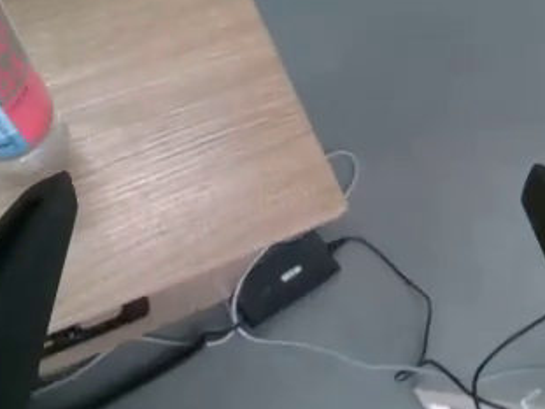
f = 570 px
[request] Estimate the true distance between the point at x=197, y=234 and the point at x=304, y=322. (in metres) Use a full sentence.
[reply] As the crow flies, the point at x=197, y=234 to the point at x=304, y=322 is 0.80 m.
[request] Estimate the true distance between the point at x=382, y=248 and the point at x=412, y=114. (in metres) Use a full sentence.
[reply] As the crow flies, the point at x=382, y=248 to the point at x=412, y=114 is 0.32 m.
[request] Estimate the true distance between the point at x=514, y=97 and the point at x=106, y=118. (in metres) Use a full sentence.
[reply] As the crow flies, the point at x=514, y=97 to the point at x=106, y=118 is 1.22 m.
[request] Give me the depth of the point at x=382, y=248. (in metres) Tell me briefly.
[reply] The point at x=382, y=248 is at a depth of 1.23 m.
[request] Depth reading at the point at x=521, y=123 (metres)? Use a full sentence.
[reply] Judging by eye, the point at x=521, y=123 is 1.36 m from the camera.
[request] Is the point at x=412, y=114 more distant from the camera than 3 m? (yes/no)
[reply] No
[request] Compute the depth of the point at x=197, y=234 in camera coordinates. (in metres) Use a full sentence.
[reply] In this image, the depth of the point at x=197, y=234 is roughly 0.37 m.
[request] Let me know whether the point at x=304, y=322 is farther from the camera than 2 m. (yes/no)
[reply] No
